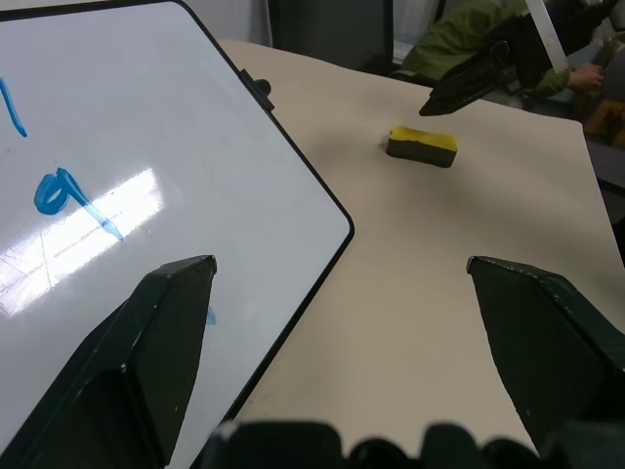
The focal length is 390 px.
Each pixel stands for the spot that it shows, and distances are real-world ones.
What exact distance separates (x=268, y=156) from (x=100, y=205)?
105 mm

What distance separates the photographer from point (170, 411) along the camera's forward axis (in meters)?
0.071

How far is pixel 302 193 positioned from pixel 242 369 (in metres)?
0.115

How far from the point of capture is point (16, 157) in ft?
0.455

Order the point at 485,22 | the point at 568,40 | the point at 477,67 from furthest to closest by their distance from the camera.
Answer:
the point at 485,22, the point at 477,67, the point at 568,40

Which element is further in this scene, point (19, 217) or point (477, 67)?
point (477, 67)

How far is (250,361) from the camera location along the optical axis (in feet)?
0.571

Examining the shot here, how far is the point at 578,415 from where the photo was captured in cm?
6.3

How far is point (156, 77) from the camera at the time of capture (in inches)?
7.71

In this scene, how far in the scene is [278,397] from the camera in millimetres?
177

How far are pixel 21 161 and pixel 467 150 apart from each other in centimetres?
38.4

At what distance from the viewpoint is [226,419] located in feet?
0.514

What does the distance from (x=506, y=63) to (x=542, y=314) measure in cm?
27.1

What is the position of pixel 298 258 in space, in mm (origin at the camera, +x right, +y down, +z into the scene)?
(-7, 11, 218)

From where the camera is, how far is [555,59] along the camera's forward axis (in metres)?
0.252

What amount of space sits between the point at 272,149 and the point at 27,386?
0.557 ft

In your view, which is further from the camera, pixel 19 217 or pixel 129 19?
pixel 129 19

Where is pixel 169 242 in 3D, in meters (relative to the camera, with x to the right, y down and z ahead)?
(-0.062, 0.001, 0.168)

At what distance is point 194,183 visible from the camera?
188 millimetres

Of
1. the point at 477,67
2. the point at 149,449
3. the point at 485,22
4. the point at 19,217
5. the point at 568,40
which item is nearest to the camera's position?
the point at 149,449

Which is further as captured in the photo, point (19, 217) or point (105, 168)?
point (105, 168)

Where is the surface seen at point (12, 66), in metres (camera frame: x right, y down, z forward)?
(-0.118, -0.069, 0.149)

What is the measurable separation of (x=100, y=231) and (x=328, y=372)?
12.2cm
